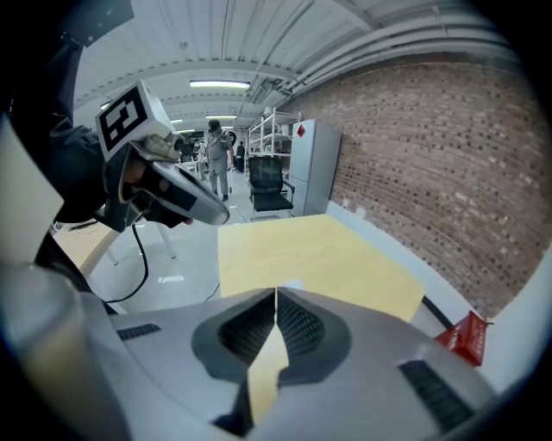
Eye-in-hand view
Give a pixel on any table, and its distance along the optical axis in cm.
319,258, 39.9 cm
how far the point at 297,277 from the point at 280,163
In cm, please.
173.4 cm
